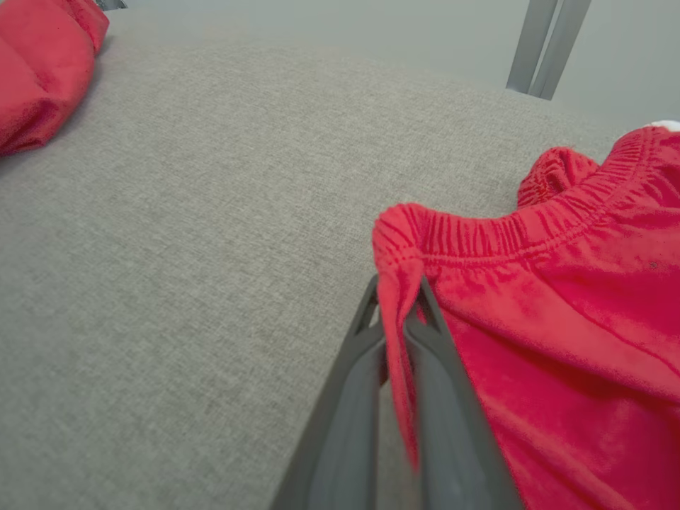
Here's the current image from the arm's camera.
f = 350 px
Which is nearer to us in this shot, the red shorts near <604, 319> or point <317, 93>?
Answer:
The red shorts near <604, 319>.
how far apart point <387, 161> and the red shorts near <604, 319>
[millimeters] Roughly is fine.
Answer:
131 mm.
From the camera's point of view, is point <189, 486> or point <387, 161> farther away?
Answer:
Point <387, 161>.
